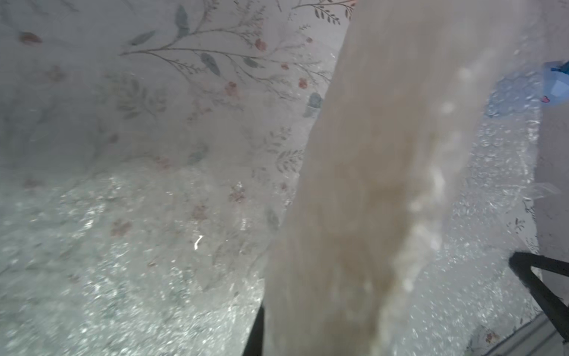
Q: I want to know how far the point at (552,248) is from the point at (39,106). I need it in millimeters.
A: 769 millimetres
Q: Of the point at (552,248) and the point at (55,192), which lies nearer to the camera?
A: The point at (55,192)
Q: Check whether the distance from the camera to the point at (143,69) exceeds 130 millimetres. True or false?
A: True
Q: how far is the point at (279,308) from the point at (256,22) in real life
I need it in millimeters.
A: 241 millimetres
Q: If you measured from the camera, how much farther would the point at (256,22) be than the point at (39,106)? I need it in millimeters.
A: 54 millimetres
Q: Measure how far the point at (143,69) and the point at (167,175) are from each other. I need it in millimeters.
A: 82 millimetres
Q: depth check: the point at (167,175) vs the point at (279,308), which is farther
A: The point at (167,175)
